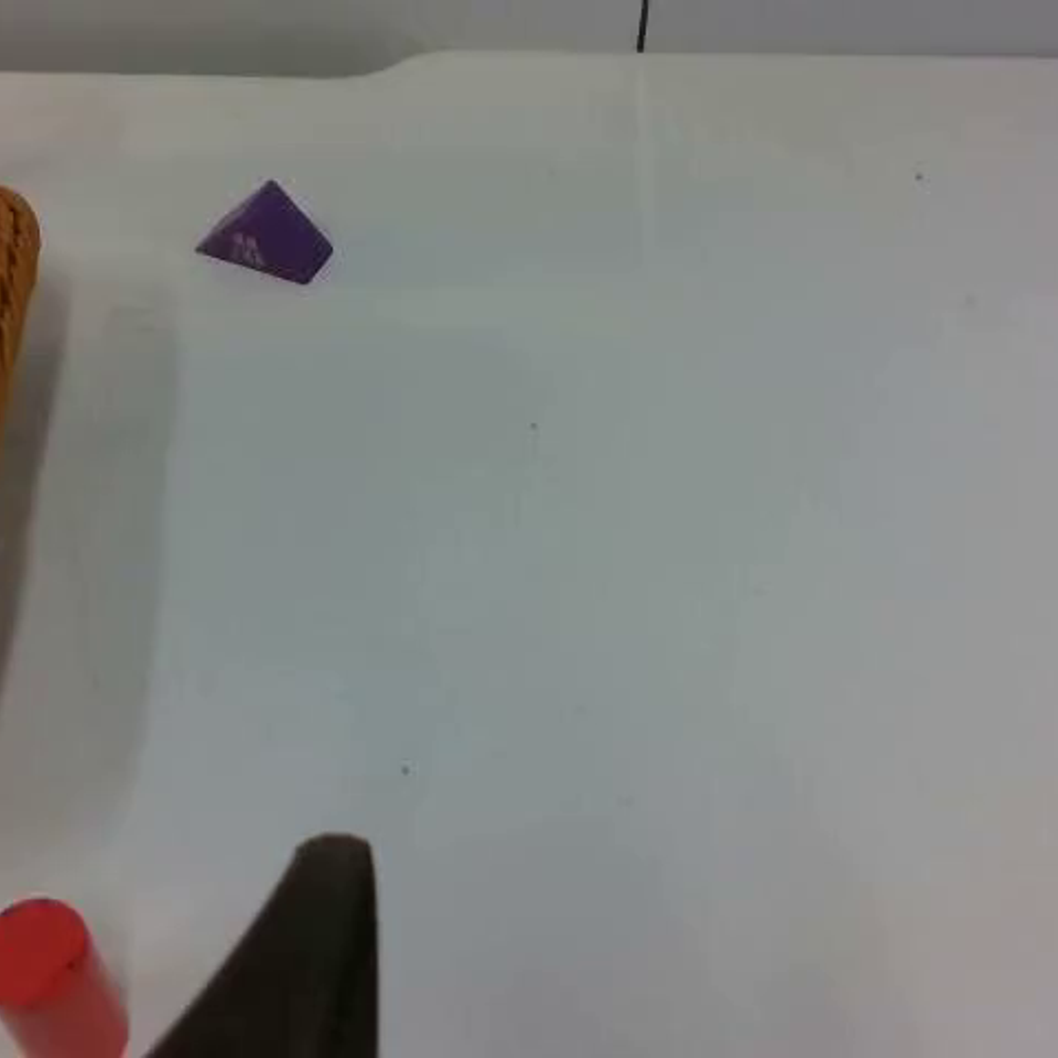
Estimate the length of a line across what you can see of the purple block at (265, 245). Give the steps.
Physical span ≈ 4.5 cm
Edges: (231, 211), (303, 283)
Apparent span = √((303 - 231)² + (283 - 211)²) = 102 px
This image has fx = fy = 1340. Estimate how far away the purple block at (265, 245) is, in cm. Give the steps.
Depth = focal length · physical span / apparent span = 1340 · 4.5 / 102 = 59.1 cm
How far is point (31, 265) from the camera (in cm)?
52.6
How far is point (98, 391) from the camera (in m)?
0.562
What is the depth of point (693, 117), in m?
0.685
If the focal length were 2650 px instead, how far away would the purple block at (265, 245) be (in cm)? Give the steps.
Depth = focal length · physical span / apparent span = 2650 · 4.5 / 102 = 116.9 cm
